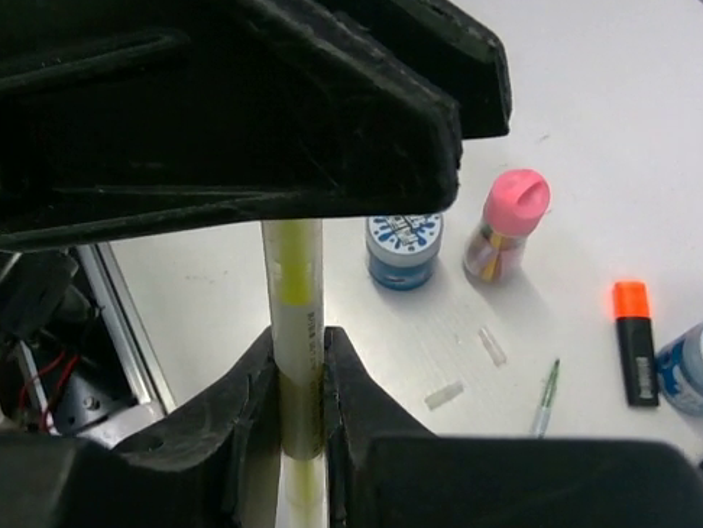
Weighing the spot at pixel column 527, row 172 against the spot at pixel column 64, row 62 for camera distance, the nearer is the spot at pixel column 64, row 62.
The vector from the spot at pixel column 154, row 452 to the spot at pixel column 233, row 407 has a length of 2.1 cm.
From where the picture was taken, the spot at pixel column 572, row 430 is about 45.7 cm away.
